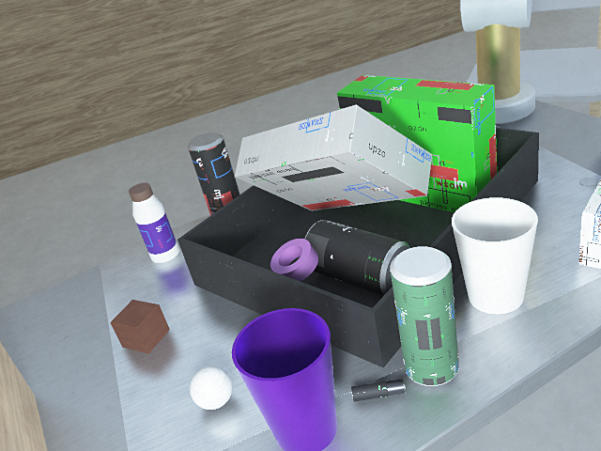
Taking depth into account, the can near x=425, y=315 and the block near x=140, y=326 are 13.1 inches apart.
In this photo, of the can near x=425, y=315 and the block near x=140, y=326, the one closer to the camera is the can.
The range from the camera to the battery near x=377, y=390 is 22.2 inches.
